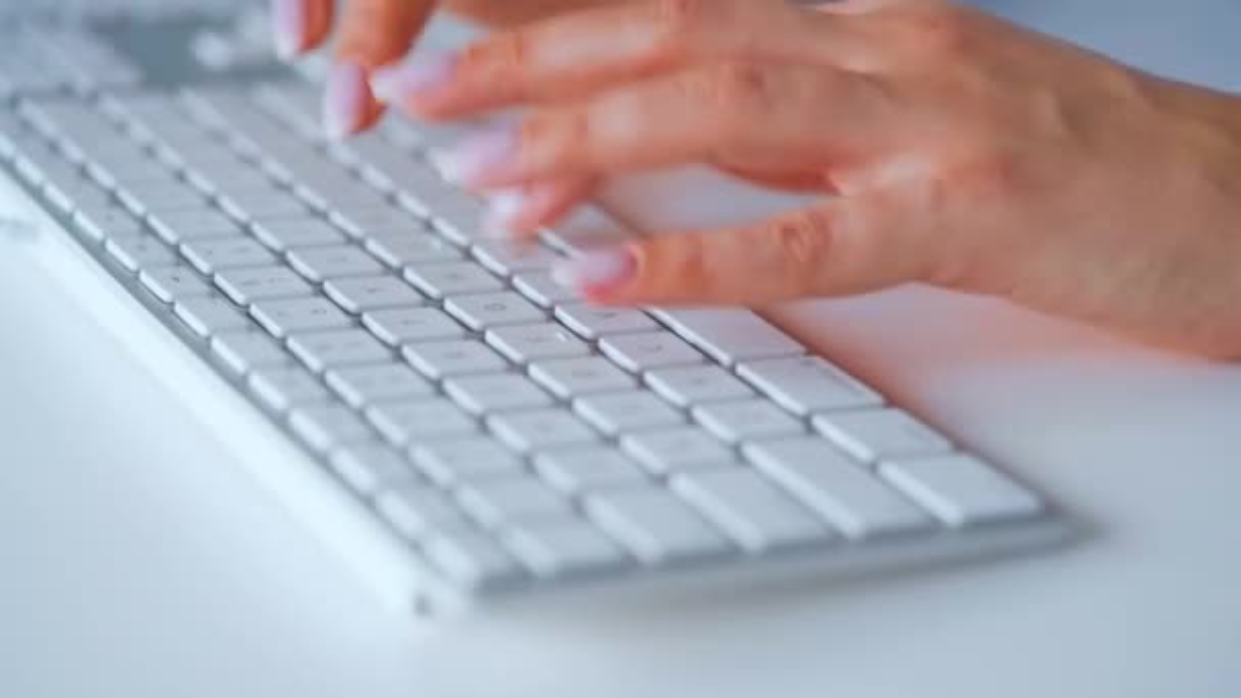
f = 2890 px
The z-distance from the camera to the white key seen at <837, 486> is 48.4 cm.
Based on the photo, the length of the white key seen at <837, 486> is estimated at 3.3 cm.
